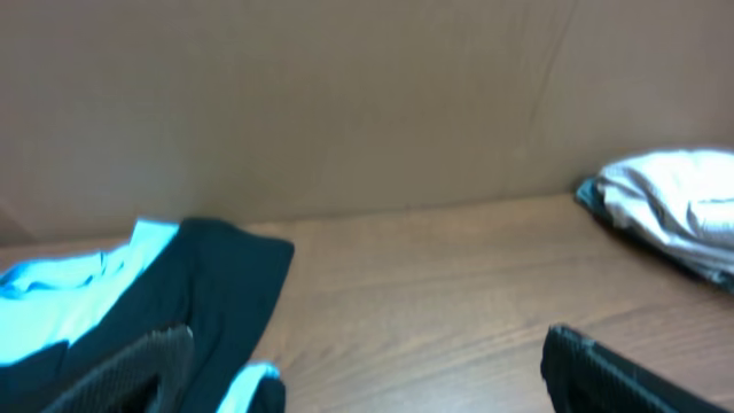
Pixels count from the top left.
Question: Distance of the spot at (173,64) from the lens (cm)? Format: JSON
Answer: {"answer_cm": 43.9}

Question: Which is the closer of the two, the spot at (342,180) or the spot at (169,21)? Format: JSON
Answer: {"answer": "spot at (169,21)"}

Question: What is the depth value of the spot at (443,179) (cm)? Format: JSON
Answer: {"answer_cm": 63.3}

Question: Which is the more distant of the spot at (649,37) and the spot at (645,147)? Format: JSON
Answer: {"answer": "spot at (645,147)"}

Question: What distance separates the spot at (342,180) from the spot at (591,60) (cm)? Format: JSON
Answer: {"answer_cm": 40.1}

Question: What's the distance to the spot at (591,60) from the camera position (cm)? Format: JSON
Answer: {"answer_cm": 52.1}

